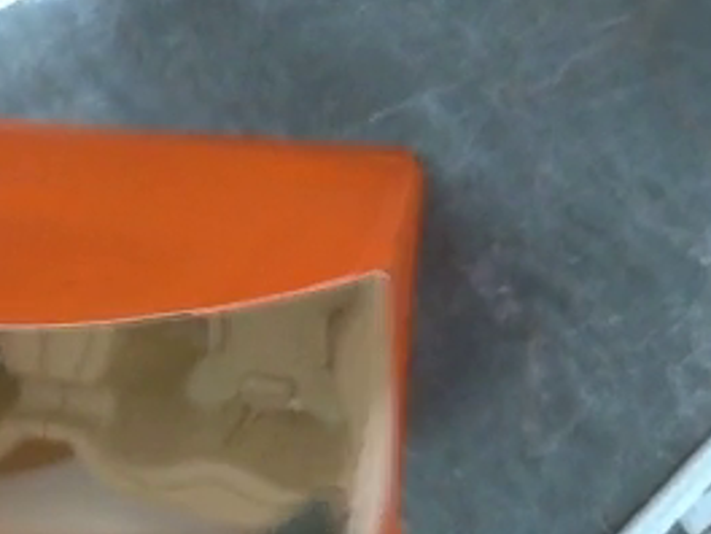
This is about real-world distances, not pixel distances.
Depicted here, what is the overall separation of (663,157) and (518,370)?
0.097 meters

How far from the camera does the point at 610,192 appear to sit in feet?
1.275

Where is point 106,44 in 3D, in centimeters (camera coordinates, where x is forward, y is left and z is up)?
(39.2, 8.3, 7.5)

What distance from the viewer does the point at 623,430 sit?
397 mm

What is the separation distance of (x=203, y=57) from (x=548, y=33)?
121 mm

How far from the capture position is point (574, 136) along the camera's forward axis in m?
0.387

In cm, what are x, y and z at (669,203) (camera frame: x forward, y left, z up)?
(38.8, -11.8, 2.4)

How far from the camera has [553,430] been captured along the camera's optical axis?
1.307 ft

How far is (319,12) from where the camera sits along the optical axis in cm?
38.7

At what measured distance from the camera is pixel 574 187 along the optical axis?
15.31 inches

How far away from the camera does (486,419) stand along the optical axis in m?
0.399

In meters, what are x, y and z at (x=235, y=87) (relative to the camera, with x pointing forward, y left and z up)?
(0.391, 0.040, 0.062)

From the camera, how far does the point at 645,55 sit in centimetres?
38.3

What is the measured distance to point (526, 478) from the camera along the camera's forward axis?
40.1cm

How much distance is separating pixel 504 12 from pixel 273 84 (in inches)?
3.39
